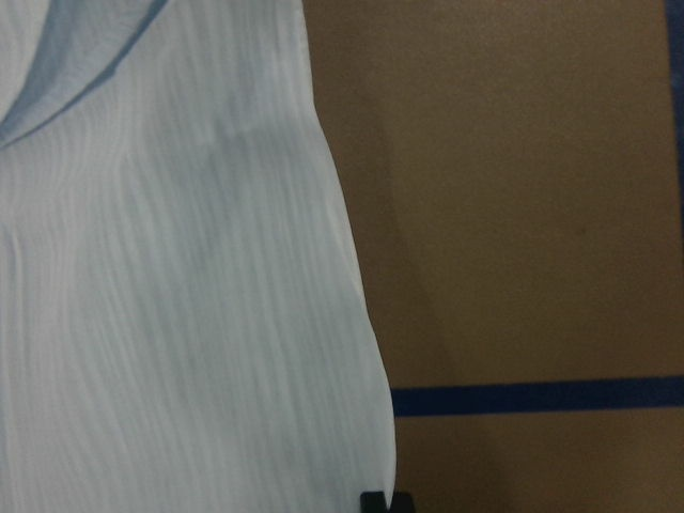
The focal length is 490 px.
measured depth of the spot at pixel column 154, row 237: 6.7 inches
the spot at pixel column 160, row 236 depth estimate: 6.7 inches
3D distance between the spot at pixel column 233, row 182 and the spot at pixel column 590, row 140: 4.6 inches
the spot at pixel column 494, row 389 depth estimate: 6.4 inches
the spot at pixel column 590, row 140 depth value: 6.0 inches
depth of the spot at pixel column 233, row 182: 6.6 inches
the spot at pixel column 40, row 444 camera range: 7.2 inches
